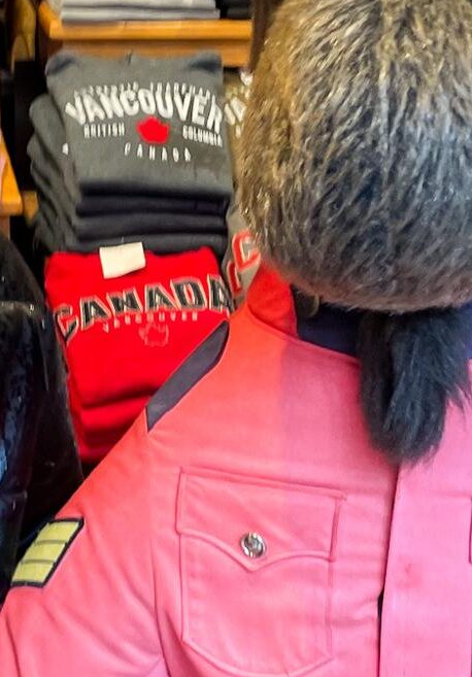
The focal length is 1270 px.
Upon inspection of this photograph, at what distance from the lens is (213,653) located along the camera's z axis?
89 centimetres

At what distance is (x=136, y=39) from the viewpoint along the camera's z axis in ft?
8.24

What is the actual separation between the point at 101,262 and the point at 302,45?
160cm

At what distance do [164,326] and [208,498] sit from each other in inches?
53.6

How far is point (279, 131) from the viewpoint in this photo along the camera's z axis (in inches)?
28.5

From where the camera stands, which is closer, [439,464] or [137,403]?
[439,464]

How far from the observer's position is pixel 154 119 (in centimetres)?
234

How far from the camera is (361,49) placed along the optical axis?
68 cm

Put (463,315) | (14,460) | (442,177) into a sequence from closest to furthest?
(442,177) < (463,315) < (14,460)

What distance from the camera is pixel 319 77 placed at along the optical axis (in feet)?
2.27

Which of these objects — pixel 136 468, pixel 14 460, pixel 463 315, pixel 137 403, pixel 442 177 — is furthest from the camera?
pixel 137 403

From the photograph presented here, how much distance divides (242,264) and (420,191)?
162 centimetres

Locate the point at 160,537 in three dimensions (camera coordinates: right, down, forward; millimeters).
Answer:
(-53, 139, 898)

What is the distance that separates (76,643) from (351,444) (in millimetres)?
267

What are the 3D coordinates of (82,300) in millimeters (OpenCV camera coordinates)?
(-272, -68, 2255)

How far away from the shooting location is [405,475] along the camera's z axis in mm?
806

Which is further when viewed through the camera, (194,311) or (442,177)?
(194,311)

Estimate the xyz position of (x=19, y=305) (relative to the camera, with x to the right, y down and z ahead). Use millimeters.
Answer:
(-190, -29, 1111)

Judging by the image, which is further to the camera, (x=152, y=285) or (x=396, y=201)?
(x=152, y=285)

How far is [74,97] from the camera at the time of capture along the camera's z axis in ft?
7.73

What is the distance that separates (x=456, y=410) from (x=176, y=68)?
175 cm

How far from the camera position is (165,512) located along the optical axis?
2.94ft

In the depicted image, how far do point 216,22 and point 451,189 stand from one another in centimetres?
194
